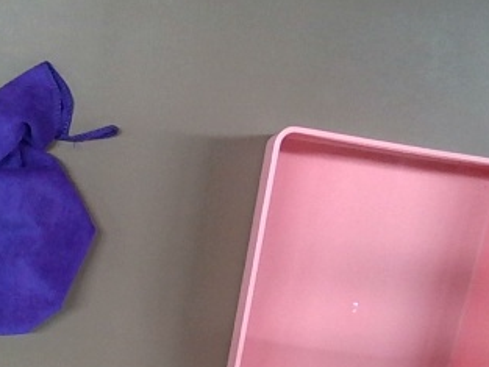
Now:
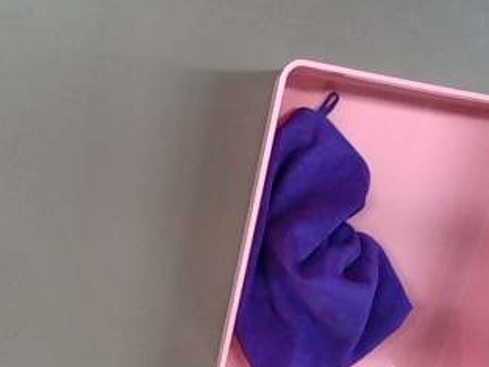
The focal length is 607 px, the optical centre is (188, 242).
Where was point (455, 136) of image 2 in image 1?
[438, 193]
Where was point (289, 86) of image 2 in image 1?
[283, 151]
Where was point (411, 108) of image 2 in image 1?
[396, 167]
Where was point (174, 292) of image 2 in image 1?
[172, 353]
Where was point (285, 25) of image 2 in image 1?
[273, 93]
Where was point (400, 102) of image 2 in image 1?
[385, 161]
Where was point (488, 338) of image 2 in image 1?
out of view
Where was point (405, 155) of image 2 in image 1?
[392, 211]
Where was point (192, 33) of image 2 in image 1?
[185, 102]
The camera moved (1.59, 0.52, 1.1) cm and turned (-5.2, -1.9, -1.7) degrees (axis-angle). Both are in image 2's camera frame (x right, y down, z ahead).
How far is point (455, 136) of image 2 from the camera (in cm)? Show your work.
Match in image 1: (438, 193)
Lens distortion: small
With the camera's turn undone = (438, 193) rotated by (5.2, 1.9, 1.7) degrees = (467, 144)
Shift in x = 467 − 455 = 12 px
Pixels from centre = 467 − 188 = 279 px
Depth = (focal length × move right − pixels from centre × move ahead) / shift = (607 × 1.59 − 279 × 1.1) / 12 = (965.13 − 306.9) / 12 = 658.23 / 12 = 54.9 cm
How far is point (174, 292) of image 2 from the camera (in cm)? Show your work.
Match in image 1: (172, 353)
Lens distortion: small
With the camera's turn undone = (172, 353) rotated by (5.2, 1.9, 1.7) degrees = (190, 297)
Shift in x = 190 − 174 = 16 px
Pixels from centre = 190 − 188 = 2 px
Depth = (focal length × move right − pixels from centre × move ahead) / shift = (607 × 1.59 − 2 × 1.1) / 16 = (965.13 − 2.2) / 16 = 962.93 / 16 = 60.2 cm
